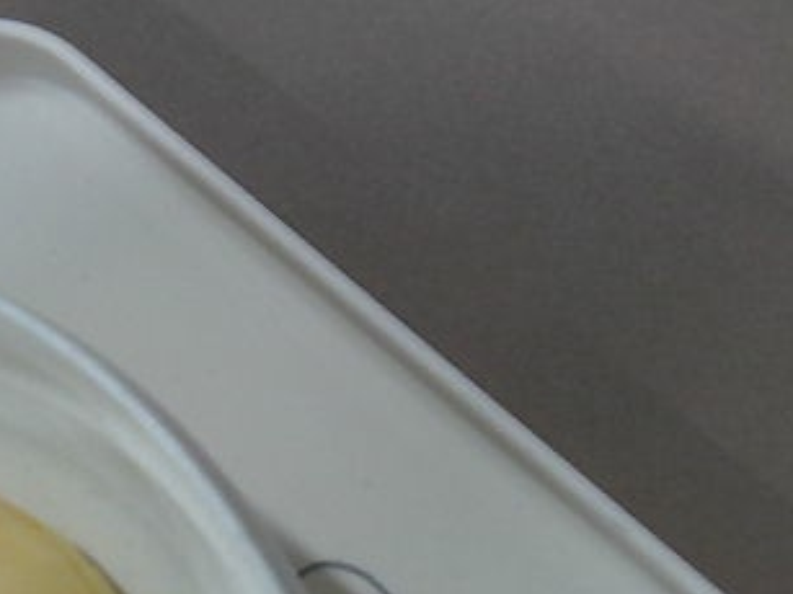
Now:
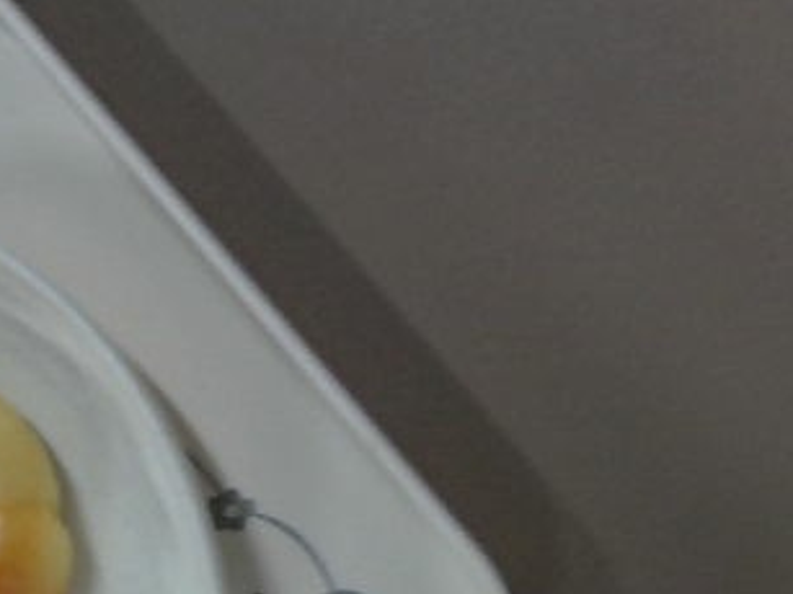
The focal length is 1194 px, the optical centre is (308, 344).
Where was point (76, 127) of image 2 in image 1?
[172, 188]
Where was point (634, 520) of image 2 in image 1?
out of view
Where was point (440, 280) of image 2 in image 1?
[665, 305]
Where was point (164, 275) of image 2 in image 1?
[304, 350]
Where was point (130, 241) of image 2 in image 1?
[256, 315]
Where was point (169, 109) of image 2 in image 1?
[286, 149]
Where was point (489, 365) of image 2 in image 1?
[748, 403]
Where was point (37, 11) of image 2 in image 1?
[109, 60]
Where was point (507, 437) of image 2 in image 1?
[787, 493]
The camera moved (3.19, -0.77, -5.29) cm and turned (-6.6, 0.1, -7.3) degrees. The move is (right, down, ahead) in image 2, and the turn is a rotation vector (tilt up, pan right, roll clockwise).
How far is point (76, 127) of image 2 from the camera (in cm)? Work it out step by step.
Same point in image 1: (172, 188)
Lens distortion: small
Without the rotation = (172, 188) rotated by (6.6, -0.1, 7.3) degrees = (197, 29)
Parallax in x = 197 − 76 = 121 px
Pixels from centre = 197 − 308 = -111 px
Depth = (focal length × move right − pixels from centre × move ahead) / parallax = (1194 × 3.19 − (-111) × (-5.29)) / 121 = (3808.86 − 587.19) / 121 = 3221.67 / 121 = 26.6 cm
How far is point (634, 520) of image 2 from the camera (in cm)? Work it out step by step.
Same point in image 1: out of view, so can't triangulate
Estimated depth ≈ 23.5 cm
